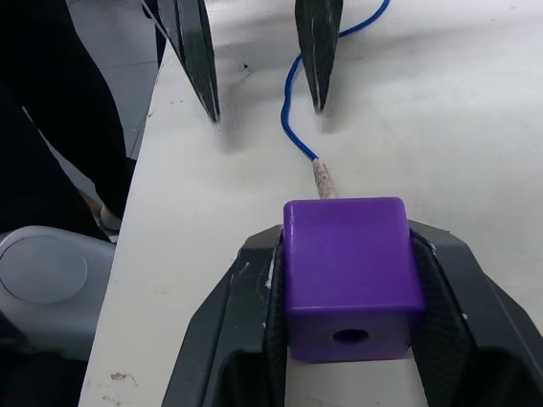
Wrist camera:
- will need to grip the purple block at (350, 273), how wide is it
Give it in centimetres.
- Around 2.6 cm
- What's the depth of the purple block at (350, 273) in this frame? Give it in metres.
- Around 0.076 m
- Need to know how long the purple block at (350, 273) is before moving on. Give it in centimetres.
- Around 3.8 cm
